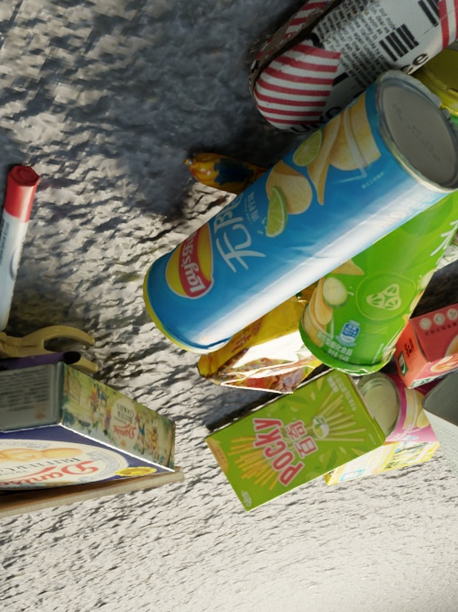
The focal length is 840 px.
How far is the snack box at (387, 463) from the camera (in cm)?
98.1
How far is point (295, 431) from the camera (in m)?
0.795
